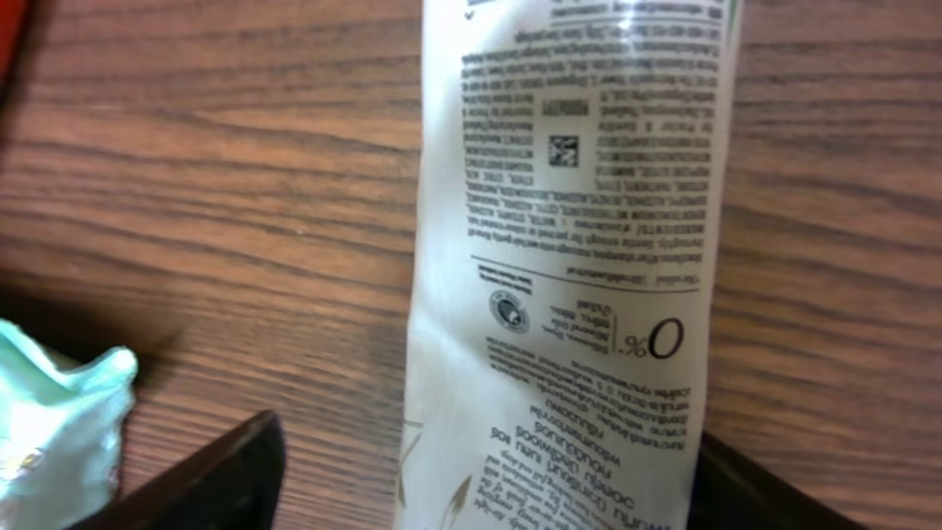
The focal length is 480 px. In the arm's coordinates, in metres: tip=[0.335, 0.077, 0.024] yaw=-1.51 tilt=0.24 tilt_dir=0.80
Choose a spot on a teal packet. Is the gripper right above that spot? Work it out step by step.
Teal packet: pixel (66, 399)
Spot straight below the gripper: (471, 416)
Offset right in the image ~ -0.107 m
Offset up in the image ~ -0.009 m (measured parallel to the ground, though from here the point appears above the landing spot)
Image right, in the arm's axes = (cos(yaw), sin(yaw)) = (cos(-1.51), sin(-1.51)) = (0.061, -0.998)
Image up, in the arm's axes = (-sin(yaw), cos(yaw)) = (0.998, 0.061)
Move = offset right * image right + offset up * image up = -0.107 * (0.061, -0.998) + (-0.009) * (0.998, 0.061) = (-0.016, 0.106) m
New position = tip + move = (0.335, 0.077) + (-0.016, 0.106) = (0.319, 0.183) m
Distance to move = sqrt((-0.016)**2 + 0.106**2) = 0.107 m
Lined up (within 0.02 m)? 0.107 >= 0.02, so no
